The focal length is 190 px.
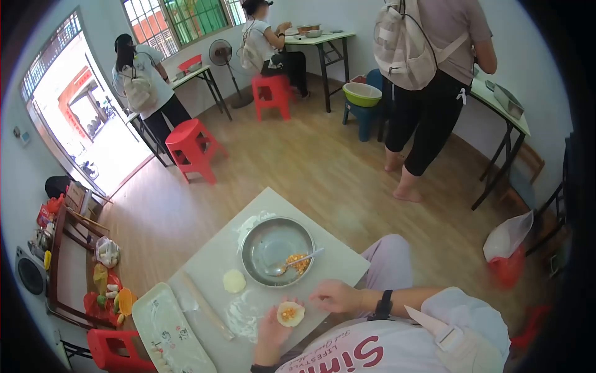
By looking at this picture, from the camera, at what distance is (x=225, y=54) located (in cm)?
160.5

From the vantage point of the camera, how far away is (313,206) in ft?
3.79

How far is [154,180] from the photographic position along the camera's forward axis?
1611mm

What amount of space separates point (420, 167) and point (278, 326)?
0.96 meters

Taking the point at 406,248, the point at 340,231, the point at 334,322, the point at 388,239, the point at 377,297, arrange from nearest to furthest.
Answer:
the point at 377,297 < the point at 406,248 < the point at 388,239 < the point at 334,322 < the point at 340,231

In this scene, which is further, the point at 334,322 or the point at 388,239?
the point at 334,322

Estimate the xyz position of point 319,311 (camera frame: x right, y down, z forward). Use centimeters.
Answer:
(8.3, 34.4, 40.9)

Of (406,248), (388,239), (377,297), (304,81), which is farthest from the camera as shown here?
(304,81)

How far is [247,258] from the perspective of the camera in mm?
504

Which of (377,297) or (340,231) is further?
(340,231)

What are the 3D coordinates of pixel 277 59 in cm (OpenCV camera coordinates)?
(-8.3, -97.1, 130.7)

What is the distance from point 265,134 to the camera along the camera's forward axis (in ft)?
5.50

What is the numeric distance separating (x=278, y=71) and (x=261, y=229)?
4.684 ft

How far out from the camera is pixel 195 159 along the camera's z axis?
52.82 inches

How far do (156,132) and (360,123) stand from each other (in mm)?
1638

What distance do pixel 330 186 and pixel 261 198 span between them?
659 mm

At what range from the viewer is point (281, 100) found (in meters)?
1.60

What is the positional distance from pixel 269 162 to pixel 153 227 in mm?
1082

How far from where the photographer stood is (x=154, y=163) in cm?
183.6

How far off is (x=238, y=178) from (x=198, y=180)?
1.212 feet

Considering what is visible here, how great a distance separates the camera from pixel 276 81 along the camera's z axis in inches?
59.48

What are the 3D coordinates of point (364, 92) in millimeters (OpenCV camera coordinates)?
(613, -699, 1311)

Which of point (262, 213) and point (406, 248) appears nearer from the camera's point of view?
point (406, 248)
